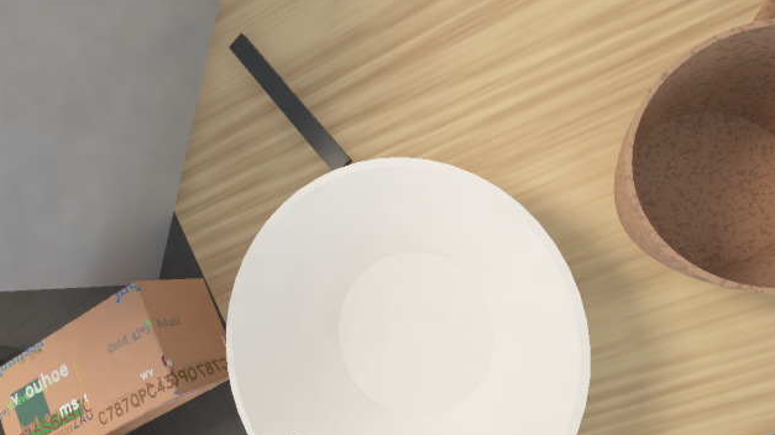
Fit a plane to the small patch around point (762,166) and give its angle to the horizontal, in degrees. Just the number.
0
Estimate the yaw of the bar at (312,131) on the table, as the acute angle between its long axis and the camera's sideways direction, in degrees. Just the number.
49
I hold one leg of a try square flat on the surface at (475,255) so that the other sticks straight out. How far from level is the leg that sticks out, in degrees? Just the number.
44
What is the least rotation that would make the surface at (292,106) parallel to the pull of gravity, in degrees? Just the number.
89
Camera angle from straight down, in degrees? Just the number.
21
